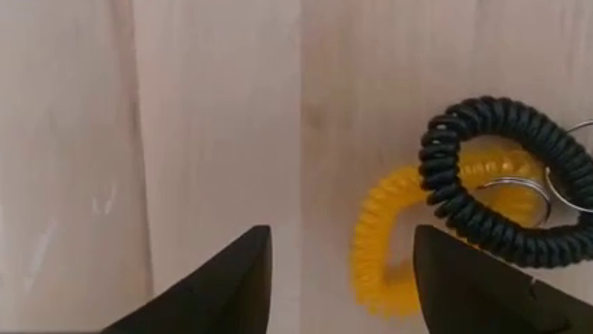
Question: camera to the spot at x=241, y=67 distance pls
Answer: 0.127m

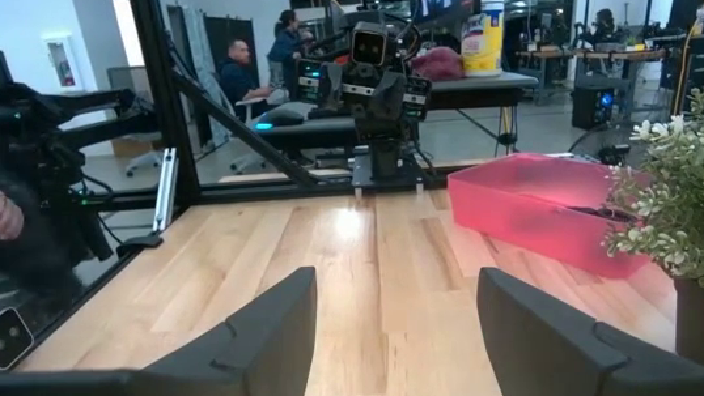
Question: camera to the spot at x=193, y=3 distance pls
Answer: 4.693m

